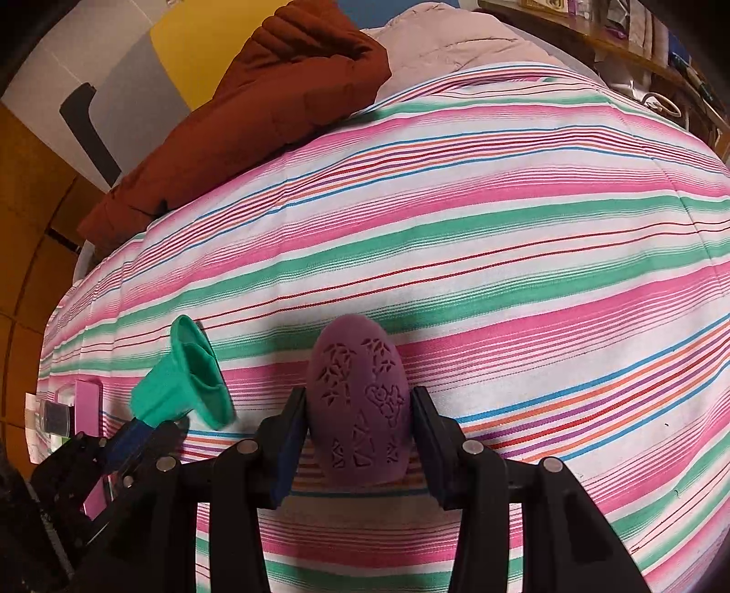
[request] Tell me the distance between the camera and the spot at 498,254. Give it in mm. Just the number.
[reply] 128
[request] Estimate the distance between the camera and the spot at 533,476. Give it in mm. Just the number.
[reply] 64
[request] Quick one: depth of the spot at 345,250 in mm? Just the number.
[reply] 155
[request] How far apart, point to point, are the spot at 378,416 and the spot at 345,250 in mm? Just the number.
[reply] 94
[request] From the camera's point of view, is the spot at 165,211 more than 110 millimetres away? True or false?
[reply] True.
[request] Compute the depth of the spot at 282,107 in camera coordinates. Give it in mm. Just the number.
[reply] 162
